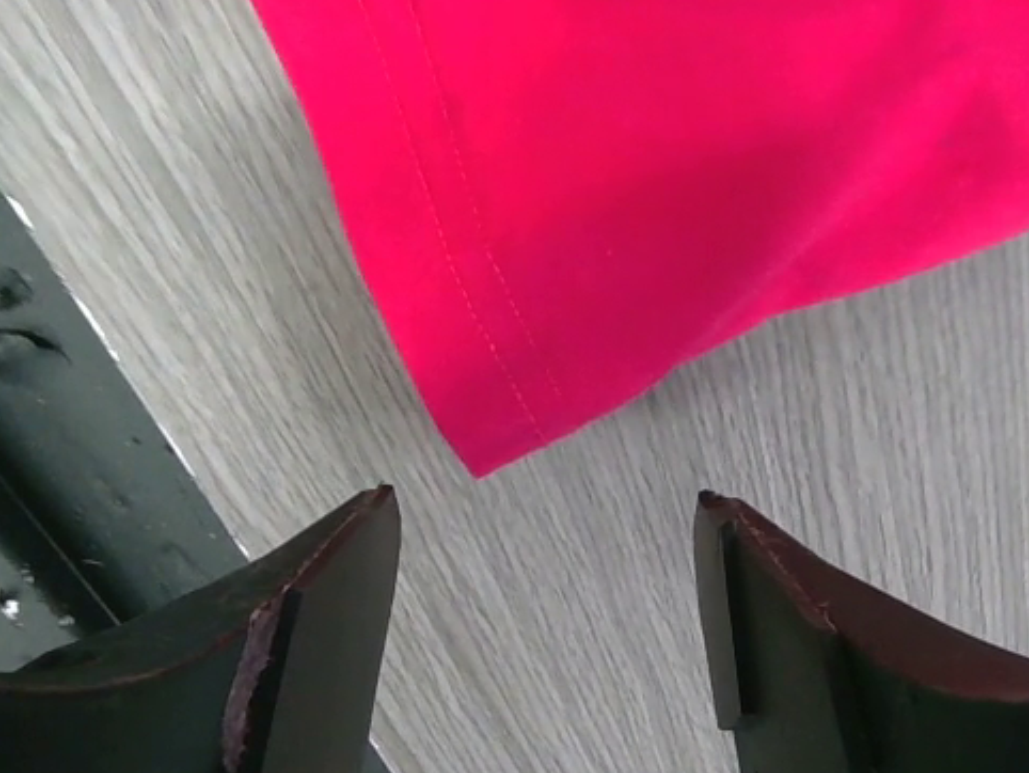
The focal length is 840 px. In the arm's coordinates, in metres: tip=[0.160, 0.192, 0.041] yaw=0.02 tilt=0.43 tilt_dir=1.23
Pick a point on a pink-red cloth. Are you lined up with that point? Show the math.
Pink-red cloth: pixel (620, 129)
Where the gripper would land: (538, 468)
Gap right in the image ~ 0.014 m
Gap up in the image ~ 0.063 m
Image right, in the arm's axes = (cos(yaw), sin(yaw)) = (cos(0.02), sin(0.02)) = (1.000, 0.020)
Image up, in the arm's axes = (-sin(yaw), cos(yaw)) = (-0.020, 1.000)
Move = gap right * image right + gap up * image up = 0.014 * (1.000, 0.020) + 0.063 * (-0.020, 1.000) = (0.013, 0.063) m
Goal = tip + move = (0.160, 0.192) + (0.013, 0.063) = (0.173, 0.255) m
Distance to move = sqrt(0.013**2 + 0.063**2) = 0.064 m
Lined up (within 0.02 m)? 0.064 >= 0.02, so no
